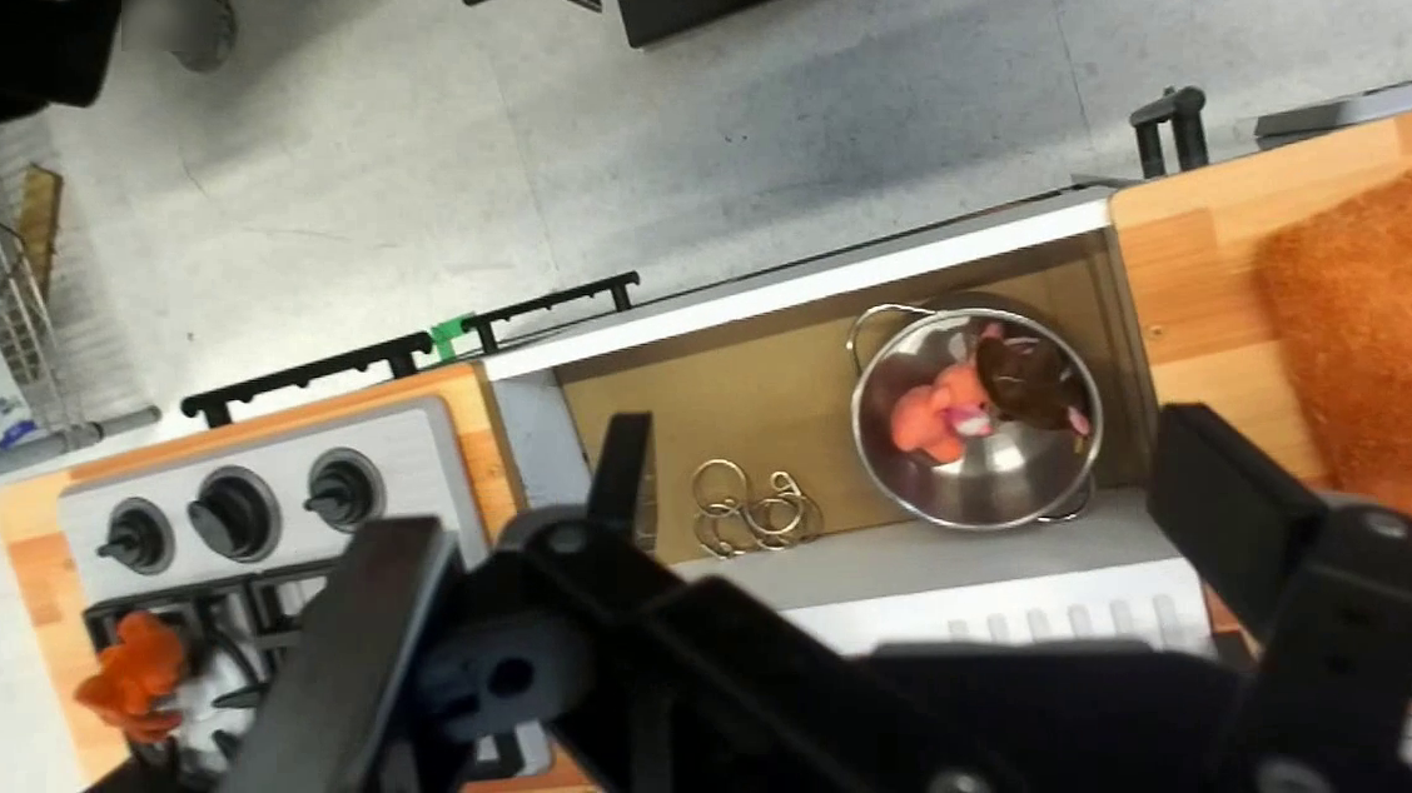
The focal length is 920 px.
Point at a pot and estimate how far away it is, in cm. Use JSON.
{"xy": [1007, 483], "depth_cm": 48.8}
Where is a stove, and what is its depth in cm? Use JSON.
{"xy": [293, 549], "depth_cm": 52.2}
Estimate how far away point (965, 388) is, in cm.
48.0
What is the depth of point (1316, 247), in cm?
34.3
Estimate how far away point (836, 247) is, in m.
1.002
